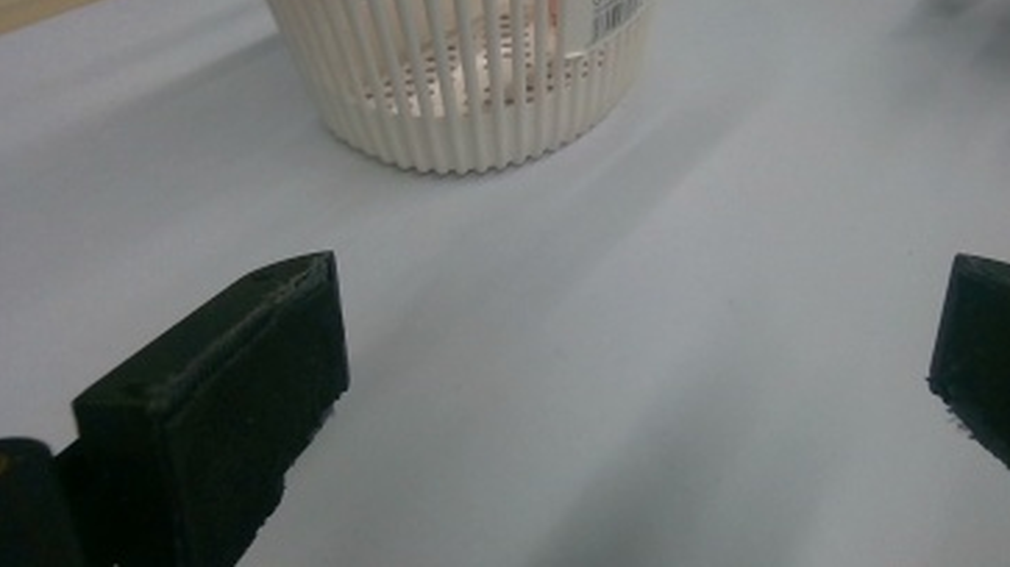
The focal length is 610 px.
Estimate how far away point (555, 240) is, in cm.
21.6
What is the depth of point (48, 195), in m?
0.217
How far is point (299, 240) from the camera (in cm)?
21.0
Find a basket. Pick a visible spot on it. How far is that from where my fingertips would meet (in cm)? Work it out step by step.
Where the fingertips would meet: pixel (636, 273), depth ≈ 11.4 cm
Basket: pixel (454, 31), depth ≈ 18.5 cm
Ahead = object depth - fingertip depth = 18.5 - 11.4 = 7.1 cm
Right of the fingertips ≈ -4.9 cm
Down from the fingertips ≈ -6.9 cm
Total distance = √(ahead² + right² + down²) = √(7.1² + (-4.9)² + (-6.9)²) = 11.0 cm
